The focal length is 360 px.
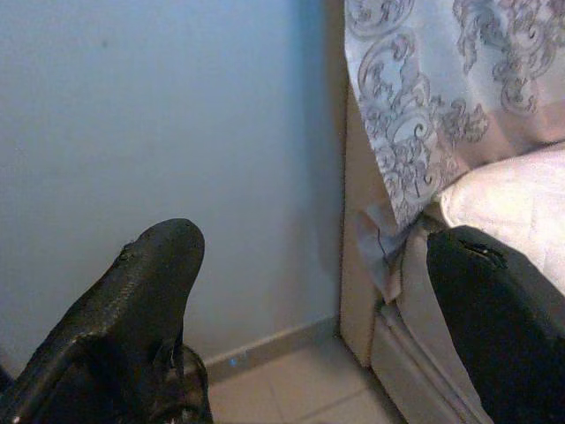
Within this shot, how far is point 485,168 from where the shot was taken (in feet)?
2.033

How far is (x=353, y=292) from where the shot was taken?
32.91 inches

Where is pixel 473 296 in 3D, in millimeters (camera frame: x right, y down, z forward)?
(41, 19, 78)

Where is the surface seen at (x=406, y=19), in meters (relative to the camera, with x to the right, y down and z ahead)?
(0.166, -0.264, 0.493)

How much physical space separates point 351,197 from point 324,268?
7.84 inches

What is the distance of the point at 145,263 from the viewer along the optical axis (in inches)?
2.88

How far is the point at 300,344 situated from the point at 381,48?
69.3 centimetres

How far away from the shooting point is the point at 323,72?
0.613m

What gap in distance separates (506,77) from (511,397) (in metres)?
0.638

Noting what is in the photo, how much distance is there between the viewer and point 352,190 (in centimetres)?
71.3

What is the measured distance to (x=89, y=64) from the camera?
1.641 feet

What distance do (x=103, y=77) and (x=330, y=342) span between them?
0.761 metres

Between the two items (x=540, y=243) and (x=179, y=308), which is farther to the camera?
(x=540, y=243)

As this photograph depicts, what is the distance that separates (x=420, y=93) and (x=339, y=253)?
421mm

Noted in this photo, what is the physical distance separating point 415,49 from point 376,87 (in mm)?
80

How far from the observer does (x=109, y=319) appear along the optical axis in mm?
61

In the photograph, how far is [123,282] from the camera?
6.8cm

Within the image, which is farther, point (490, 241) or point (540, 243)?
point (540, 243)

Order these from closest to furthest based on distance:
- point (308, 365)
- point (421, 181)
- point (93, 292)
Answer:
point (93, 292), point (421, 181), point (308, 365)

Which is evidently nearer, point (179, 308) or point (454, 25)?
point (179, 308)

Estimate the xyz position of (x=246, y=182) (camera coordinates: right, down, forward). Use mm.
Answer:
(-72, -53, 669)

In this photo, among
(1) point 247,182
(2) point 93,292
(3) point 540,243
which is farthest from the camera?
(1) point 247,182

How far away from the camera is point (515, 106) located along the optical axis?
23.61 inches
